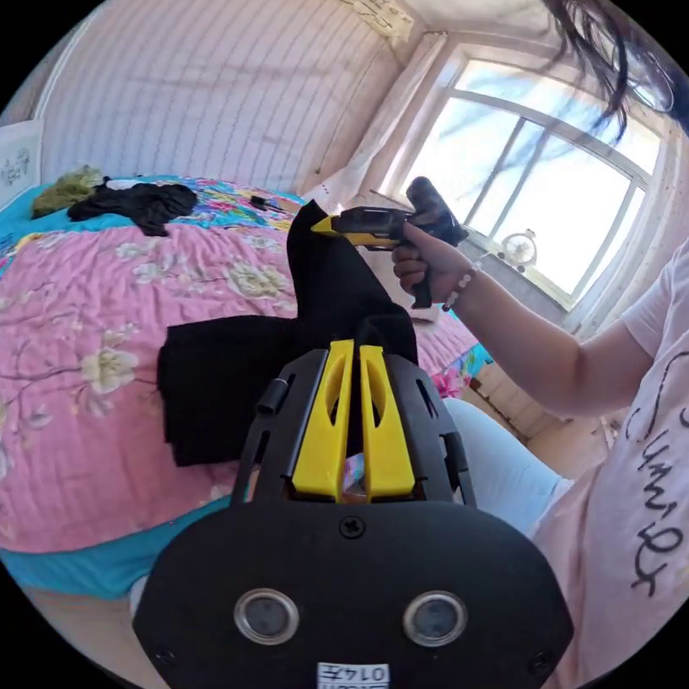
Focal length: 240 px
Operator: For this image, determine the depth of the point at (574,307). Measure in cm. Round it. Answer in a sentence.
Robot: The point at (574,307) sits 148 cm from the camera.
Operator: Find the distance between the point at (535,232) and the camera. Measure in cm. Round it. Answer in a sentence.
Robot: The point at (535,232) lies at roughly 176 cm from the camera.
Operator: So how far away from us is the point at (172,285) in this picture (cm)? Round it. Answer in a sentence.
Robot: The point at (172,285) is at a depth of 58 cm.
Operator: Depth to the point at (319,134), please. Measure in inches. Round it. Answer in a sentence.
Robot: From the lens, the point at (319,134) is about 85 in away.
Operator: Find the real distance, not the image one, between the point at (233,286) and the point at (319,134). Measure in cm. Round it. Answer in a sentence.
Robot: A string stretched from the point at (233,286) to the point at (319,134) would measure 272 cm.
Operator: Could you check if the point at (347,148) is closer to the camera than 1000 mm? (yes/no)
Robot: no
